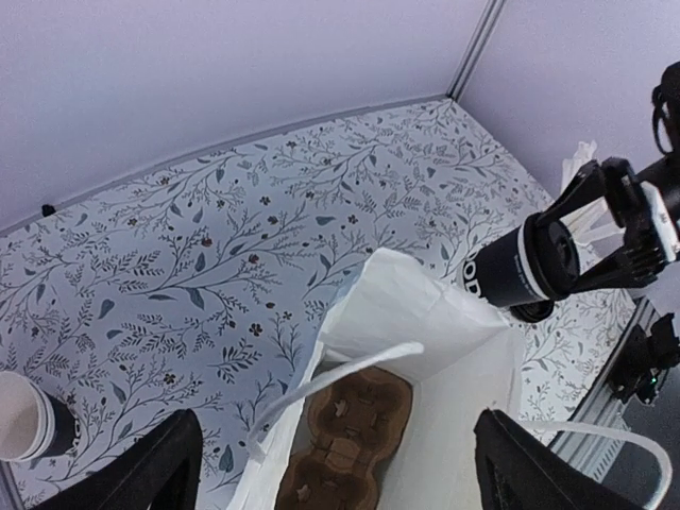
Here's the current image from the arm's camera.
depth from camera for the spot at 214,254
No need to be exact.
49 cm
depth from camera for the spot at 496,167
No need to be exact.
75 cm
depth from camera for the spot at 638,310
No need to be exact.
61 cm
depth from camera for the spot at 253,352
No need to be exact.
43 cm
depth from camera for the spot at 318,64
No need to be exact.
60 cm
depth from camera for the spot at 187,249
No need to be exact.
49 cm
